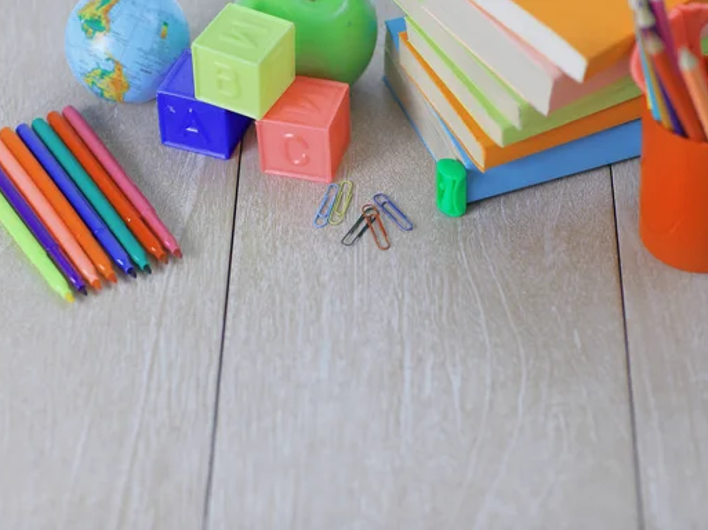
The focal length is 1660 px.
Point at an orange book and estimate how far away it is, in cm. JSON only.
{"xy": [478, 134], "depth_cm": 104.8}
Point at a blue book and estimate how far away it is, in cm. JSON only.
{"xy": [519, 167], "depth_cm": 107.4}
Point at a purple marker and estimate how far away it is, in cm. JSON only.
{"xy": [26, 214], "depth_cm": 106.1}
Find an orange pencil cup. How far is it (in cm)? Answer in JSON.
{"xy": [704, 198], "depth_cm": 98.7}
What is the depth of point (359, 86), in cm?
118.0
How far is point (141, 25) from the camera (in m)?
1.104
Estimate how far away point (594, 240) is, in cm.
105.2
